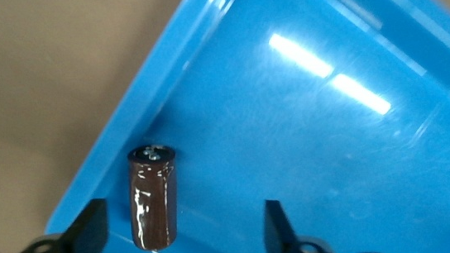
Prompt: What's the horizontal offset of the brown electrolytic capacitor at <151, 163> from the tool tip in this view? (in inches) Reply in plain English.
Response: I need to move sideways to line up with the brown electrolytic capacitor at <151, 163>, and the move is 0.7 in to the left.

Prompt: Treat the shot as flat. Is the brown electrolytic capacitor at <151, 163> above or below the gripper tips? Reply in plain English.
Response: In the shot, the brown electrolytic capacitor at <151, 163> is above the gripper tips.

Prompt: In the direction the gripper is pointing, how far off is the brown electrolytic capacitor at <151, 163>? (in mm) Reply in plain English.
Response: Only counting the approach direction, the brown electrolytic capacitor at <151, 163> is forward of the fingertip plane by 10 mm.

